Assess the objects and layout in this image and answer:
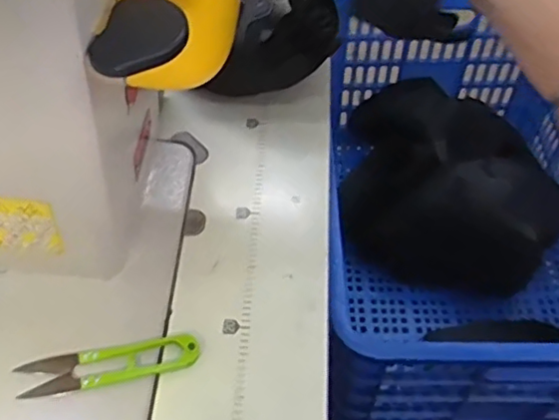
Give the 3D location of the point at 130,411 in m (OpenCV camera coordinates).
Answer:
(-0.096, 0.129, 0.398)

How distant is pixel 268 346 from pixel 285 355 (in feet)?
0.045

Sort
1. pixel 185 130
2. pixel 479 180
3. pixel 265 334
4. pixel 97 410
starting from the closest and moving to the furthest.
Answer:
pixel 97 410 < pixel 265 334 < pixel 185 130 < pixel 479 180

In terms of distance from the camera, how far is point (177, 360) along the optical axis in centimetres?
42.1

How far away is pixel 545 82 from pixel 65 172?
324 millimetres

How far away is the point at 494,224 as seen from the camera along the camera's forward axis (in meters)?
0.896

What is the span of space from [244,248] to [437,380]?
31.3 centimetres

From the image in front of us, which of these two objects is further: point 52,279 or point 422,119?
point 422,119

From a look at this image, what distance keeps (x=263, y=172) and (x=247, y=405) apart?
0.198 metres

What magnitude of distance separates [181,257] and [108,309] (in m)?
0.068

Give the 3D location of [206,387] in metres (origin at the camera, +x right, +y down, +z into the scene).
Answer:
(-0.049, 0.119, 0.418)

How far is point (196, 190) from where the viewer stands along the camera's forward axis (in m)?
0.516

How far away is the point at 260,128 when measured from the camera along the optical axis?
0.562 m

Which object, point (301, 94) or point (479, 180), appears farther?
point (479, 180)

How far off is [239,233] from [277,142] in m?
0.106

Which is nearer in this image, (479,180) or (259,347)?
(259,347)

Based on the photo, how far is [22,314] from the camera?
43.9 centimetres

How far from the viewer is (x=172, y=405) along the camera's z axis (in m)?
0.410

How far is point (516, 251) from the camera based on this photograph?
89.1 centimetres

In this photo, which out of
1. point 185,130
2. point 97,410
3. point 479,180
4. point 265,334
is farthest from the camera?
point 479,180

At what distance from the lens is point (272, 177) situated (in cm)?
52.2

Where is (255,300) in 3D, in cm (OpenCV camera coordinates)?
(-1.8, 6.6, 45.5)

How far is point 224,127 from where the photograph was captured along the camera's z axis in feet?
1.846
